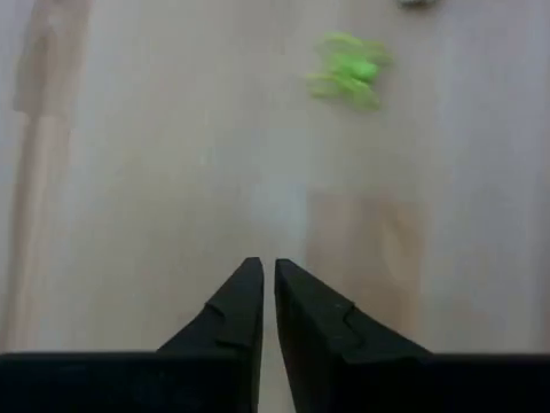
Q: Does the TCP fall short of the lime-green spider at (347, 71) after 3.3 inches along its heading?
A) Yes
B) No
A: B
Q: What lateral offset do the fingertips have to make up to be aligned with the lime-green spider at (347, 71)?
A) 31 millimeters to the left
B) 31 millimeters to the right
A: B
